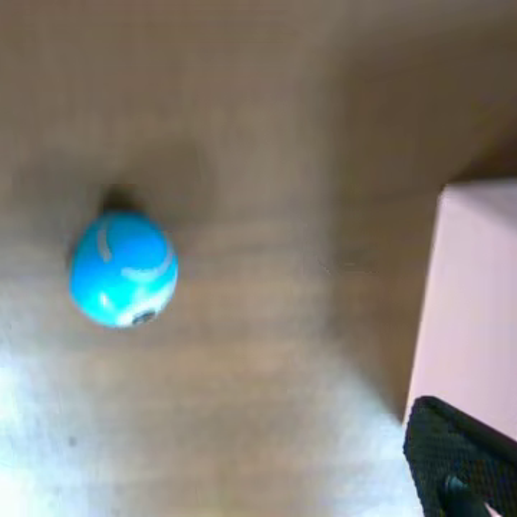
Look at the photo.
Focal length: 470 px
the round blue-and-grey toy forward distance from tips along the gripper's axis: 13.3 centimeters.
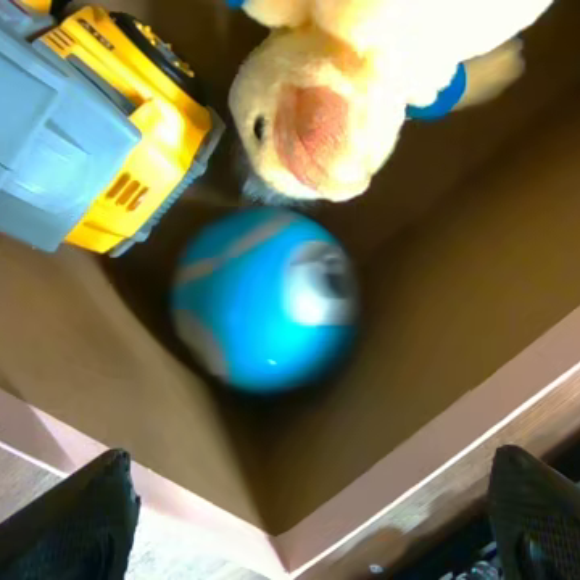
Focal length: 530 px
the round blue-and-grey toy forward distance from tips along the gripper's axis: 7.1 centimeters.
